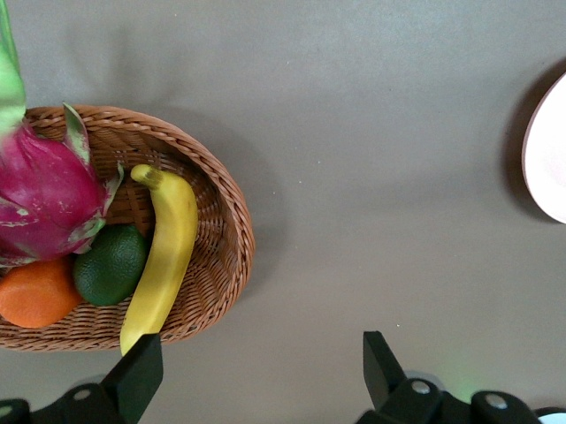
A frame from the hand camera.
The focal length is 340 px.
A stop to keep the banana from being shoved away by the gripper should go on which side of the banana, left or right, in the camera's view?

Left.

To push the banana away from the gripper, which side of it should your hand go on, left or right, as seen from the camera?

Right.

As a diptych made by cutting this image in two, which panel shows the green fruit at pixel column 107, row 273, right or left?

Left.

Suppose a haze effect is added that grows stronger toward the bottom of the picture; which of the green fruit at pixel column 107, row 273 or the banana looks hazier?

The green fruit.

